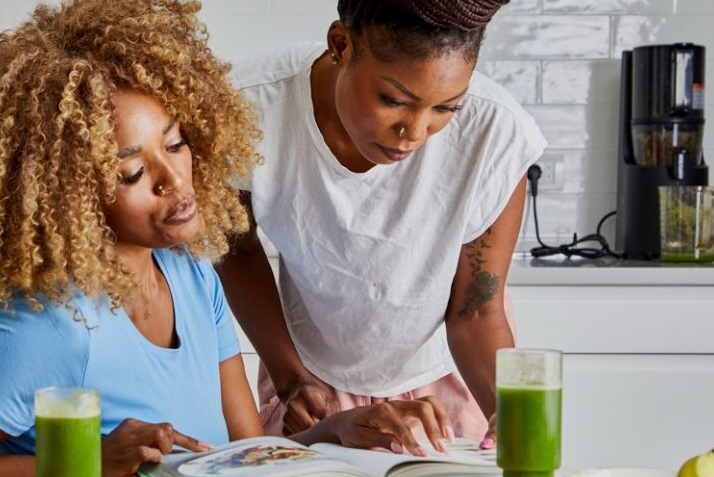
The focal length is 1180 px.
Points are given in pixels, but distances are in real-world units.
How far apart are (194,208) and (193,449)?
0.32 m

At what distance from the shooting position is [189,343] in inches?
61.9

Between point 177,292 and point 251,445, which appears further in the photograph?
point 177,292

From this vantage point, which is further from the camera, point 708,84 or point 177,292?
point 708,84

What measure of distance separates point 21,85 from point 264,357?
0.67m

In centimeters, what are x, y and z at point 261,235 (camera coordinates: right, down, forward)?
(-25, -1, 303)

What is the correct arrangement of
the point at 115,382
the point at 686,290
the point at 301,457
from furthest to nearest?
the point at 686,290 > the point at 115,382 > the point at 301,457

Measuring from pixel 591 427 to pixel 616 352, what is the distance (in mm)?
177

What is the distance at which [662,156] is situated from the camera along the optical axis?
3.00 metres

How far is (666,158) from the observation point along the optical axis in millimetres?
2998

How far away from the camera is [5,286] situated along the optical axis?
1.38 metres

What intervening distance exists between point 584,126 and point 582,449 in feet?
3.18

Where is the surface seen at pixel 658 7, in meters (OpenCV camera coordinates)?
(0.82, -0.63, 3.24)

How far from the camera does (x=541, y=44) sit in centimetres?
322

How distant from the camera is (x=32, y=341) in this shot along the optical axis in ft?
4.47

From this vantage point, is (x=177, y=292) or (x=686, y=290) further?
(x=686, y=290)

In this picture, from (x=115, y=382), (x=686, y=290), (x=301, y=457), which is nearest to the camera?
(x=301, y=457)

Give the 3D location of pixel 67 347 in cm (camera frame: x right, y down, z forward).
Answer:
(-34, 13, 138)

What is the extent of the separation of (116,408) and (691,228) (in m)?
1.86

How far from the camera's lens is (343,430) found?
1456mm

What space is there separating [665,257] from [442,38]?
1.64 meters

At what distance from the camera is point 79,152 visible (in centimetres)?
137

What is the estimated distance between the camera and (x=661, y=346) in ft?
8.70
